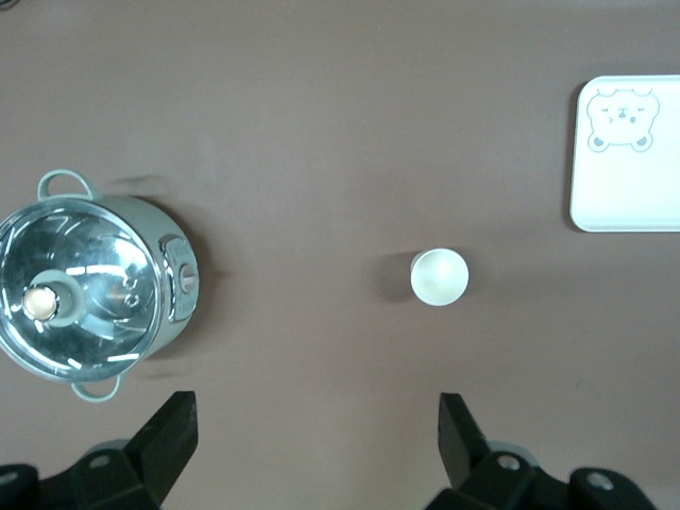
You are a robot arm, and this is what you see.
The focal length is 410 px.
In camera coordinates, the surface at 51,424 has a depth of 69 centimetres.
In the real scene, the surface at 658,265 and the surface at 51,424 are separated by 102 centimetres, point to point.
The distance from the surface at 37,300 to the surface at 459,270 is 52 centimetres.
From the lens, the surface at 251,82 is about 61 centimetres away.
The camera sees the surface at 425,113 at a depth of 61 centimetres.
